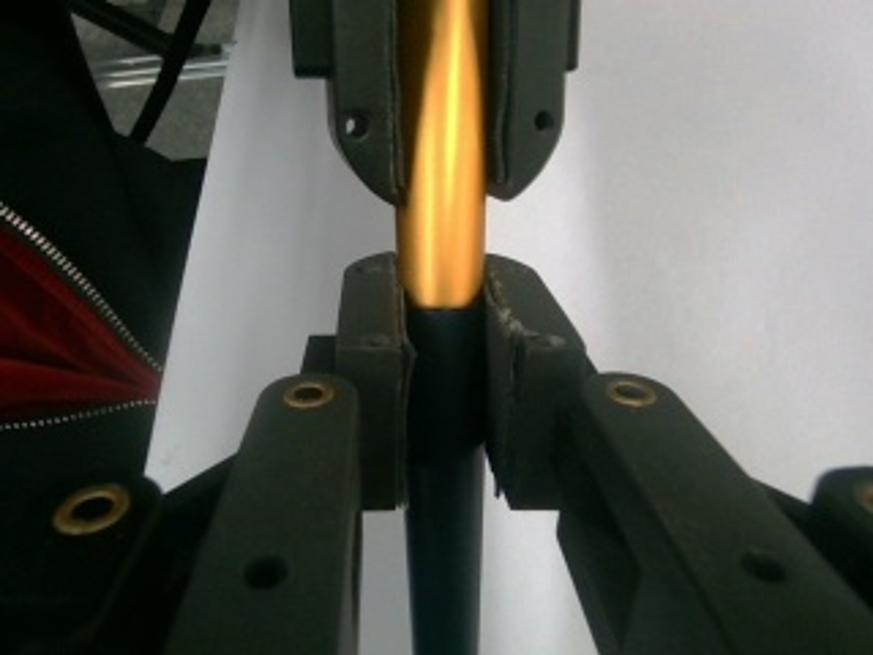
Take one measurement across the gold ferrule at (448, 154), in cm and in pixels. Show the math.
True size: about 1.1 cm
Endpoints: (407, 154), (484, 154)
Size in the image = 484 - 407 = 77 px
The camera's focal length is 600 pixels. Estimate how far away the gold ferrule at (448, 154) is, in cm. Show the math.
Depth = focal length * true size / size in the image = 600 * 1.1 / 77 = 8.6 cm
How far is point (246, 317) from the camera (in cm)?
19.4
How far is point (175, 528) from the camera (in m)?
0.064
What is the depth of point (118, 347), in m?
0.225
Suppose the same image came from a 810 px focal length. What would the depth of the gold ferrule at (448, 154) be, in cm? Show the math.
Depth = focal length * true size / size in the image = 810 * 1.1 / 77 = 11.6 cm
